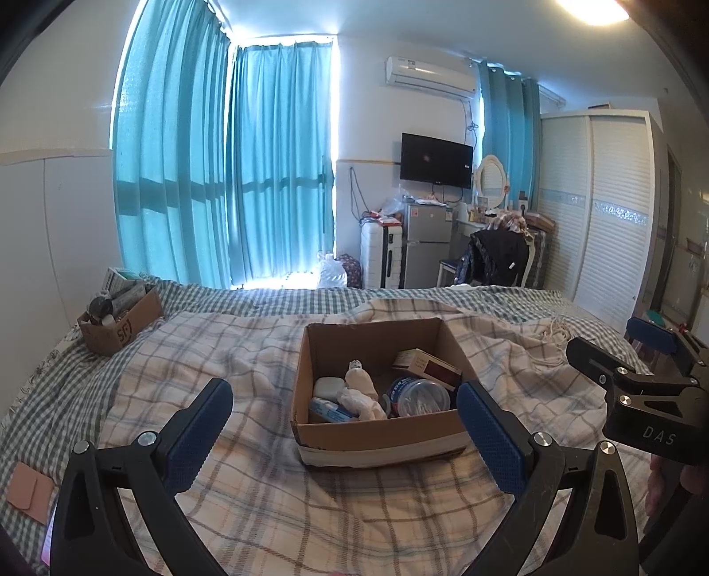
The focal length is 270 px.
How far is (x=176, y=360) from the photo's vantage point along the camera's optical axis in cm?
38.8

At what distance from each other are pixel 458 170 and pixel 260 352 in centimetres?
248.6

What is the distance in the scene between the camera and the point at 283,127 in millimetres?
2016

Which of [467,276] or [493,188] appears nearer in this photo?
[467,276]

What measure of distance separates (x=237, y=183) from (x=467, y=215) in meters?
2.076

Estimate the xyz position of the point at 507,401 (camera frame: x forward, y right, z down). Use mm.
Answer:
(347, 251, 151)

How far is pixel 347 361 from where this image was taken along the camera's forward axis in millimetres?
437

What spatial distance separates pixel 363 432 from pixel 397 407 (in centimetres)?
7.9

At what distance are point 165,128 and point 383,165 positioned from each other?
5.873 feet

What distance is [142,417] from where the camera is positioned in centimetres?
27.3

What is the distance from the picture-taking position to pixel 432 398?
307mm

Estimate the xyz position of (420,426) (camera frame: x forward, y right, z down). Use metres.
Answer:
(0.254, 0.078, 0.126)

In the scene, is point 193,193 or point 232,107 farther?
point 232,107

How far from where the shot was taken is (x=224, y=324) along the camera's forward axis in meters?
0.559

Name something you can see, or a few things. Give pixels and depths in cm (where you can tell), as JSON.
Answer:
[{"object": "white figurine", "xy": [361, 377], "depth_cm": 34.6}, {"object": "blue tube", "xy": [330, 409], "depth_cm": 32.6}, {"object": "open cardboard box", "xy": [377, 436], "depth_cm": 25.5}, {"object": "pink card", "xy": [31, 490]}, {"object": "red-and-white carton", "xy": [425, 363], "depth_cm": 33.5}, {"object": "white case", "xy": [329, 387], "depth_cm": 40.4}]

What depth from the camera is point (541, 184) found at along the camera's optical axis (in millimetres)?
2210

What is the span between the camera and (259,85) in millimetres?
1786

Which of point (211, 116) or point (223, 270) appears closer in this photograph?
point (211, 116)
